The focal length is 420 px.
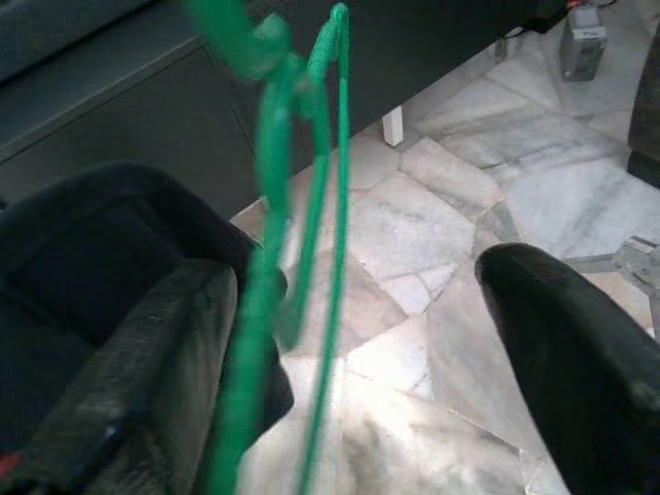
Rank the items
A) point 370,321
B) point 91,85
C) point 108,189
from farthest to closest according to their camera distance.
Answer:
point 370,321 > point 91,85 > point 108,189

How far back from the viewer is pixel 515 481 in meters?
0.686

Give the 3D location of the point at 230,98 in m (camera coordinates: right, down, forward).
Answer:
(-0.168, -0.228, 0.658)

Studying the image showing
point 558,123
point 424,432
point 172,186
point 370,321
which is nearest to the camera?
point 172,186

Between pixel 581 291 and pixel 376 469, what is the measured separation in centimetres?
75.9

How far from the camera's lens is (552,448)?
7.5 cm

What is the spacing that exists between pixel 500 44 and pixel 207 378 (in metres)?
1.430

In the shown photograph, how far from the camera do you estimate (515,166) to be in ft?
3.326

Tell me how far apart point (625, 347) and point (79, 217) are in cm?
25.9

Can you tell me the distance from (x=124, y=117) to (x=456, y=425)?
732 mm

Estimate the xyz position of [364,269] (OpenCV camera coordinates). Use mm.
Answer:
(60, 56, 935)

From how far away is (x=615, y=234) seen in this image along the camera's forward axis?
882mm

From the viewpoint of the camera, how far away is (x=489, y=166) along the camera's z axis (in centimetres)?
102.6

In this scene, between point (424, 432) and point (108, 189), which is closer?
point (108, 189)

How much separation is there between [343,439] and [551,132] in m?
0.869

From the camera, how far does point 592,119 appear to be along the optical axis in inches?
41.40

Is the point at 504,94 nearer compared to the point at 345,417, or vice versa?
the point at 345,417

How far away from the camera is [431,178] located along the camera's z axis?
3.397ft

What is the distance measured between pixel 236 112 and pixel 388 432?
0.611m

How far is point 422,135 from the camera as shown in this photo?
3.660 ft

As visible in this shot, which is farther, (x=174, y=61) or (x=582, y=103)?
(x=582, y=103)

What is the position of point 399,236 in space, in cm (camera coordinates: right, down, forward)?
(14.2, -1.7, 96.5)

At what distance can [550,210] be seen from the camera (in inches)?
36.83
